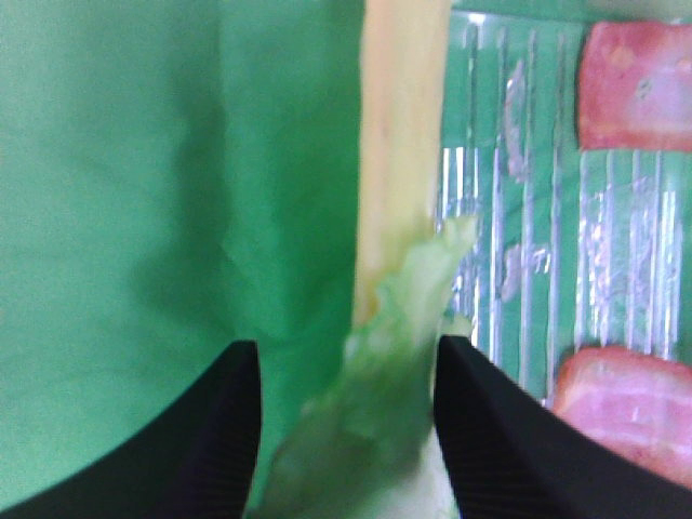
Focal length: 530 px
[INFO] the surface at <41, 32> depth estimate: 14 cm.
[INFO] the surface at <105, 22> camera depth: 15 cm.
[INFO] depth order the surface at <242, 290> vs the surface at <581, 240> - farther: The surface at <581, 240>.
[INFO] est. distance the surface at <599, 308> to the surface at <105, 22>: 18 cm.
[INFO] distance from the surface at <41, 32> to the surface at <507, 372>: 18 cm.
[INFO] sensor-to-surface at <199, 78> distance: 15 cm.
